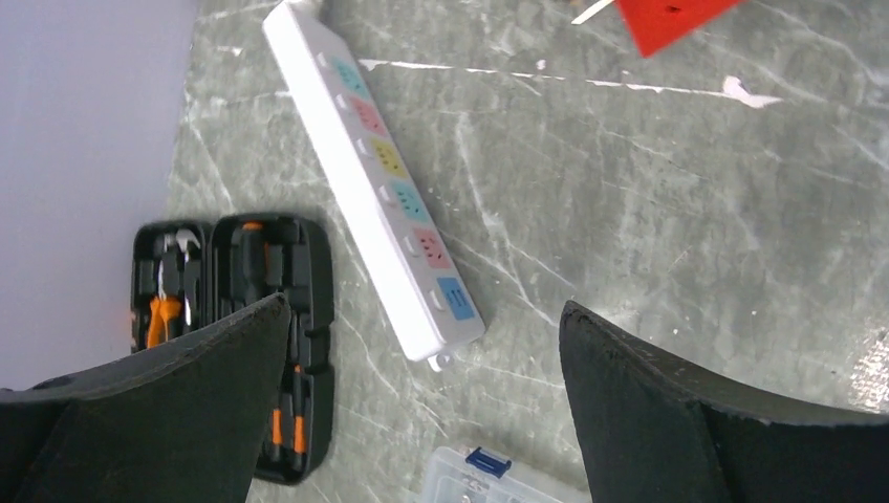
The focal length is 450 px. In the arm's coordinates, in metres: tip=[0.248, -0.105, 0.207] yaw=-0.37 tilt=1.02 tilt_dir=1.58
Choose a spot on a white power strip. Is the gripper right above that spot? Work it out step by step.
White power strip: pixel (424, 296)
Going straight down, the gripper lands at: (580, 287)
Gap right in the picture ~ -0.081 m
Gap up in the picture ~ -0.006 m
Picture right, in the arm's axes = (cos(yaw), sin(yaw)) = (cos(-0.37), sin(-0.37)) = (0.932, -0.362)
Picture up, in the arm's axes = (-sin(yaw), cos(yaw)) = (0.362, 0.932)
Move = gap right * picture right + gap up * picture up = -0.081 * (0.932, -0.362) + (-0.006) * (0.362, 0.932) = (-0.078, 0.024) m
Goal = tip + move = (0.248, -0.105) + (-0.078, 0.024) = (0.170, -0.081) m
Length of the move = sqrt((-0.078)**2 + 0.024**2) = 0.082 m
Lined up (within 0.02 m)? 0.082 >= 0.02, so no
